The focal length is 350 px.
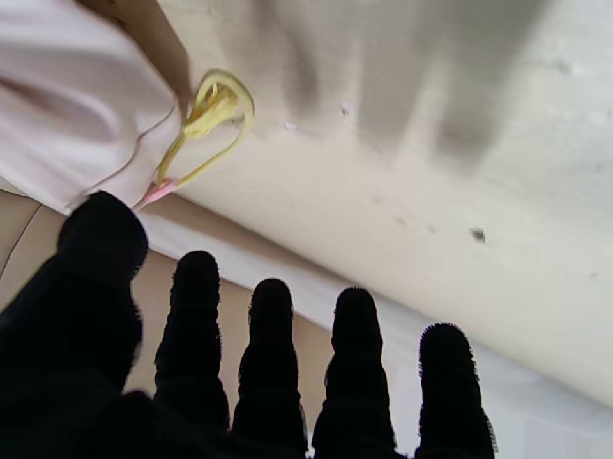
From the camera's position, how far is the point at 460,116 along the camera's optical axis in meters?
0.143

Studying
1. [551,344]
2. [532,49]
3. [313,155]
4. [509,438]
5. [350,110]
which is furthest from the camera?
[509,438]

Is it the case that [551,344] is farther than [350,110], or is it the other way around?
[551,344]

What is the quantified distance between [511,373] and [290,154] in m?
0.393

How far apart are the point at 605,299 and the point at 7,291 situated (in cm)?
62.7

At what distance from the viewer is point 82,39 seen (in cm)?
14.9

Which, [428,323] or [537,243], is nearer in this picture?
[537,243]

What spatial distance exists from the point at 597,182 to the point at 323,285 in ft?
1.143

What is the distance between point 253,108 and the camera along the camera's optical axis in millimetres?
211

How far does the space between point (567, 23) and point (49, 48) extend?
0.195 m

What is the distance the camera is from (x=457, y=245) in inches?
9.60

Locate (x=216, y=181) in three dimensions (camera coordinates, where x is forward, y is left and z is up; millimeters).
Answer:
(376, 99, 53)

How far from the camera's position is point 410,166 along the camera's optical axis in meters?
0.187

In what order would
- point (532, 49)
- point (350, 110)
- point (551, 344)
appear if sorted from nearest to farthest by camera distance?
point (532, 49), point (350, 110), point (551, 344)

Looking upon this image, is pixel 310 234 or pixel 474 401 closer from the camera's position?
pixel 474 401

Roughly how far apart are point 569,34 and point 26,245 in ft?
1.990

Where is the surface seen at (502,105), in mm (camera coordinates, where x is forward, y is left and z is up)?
(130, -69, 44)

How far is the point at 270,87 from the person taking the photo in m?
0.184

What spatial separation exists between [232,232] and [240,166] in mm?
192

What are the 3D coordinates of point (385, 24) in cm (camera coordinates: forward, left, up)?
(12.2, -2.7, 7.0)

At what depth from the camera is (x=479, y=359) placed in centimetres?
44.0

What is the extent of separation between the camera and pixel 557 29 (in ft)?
0.328

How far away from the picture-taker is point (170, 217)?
49.0cm
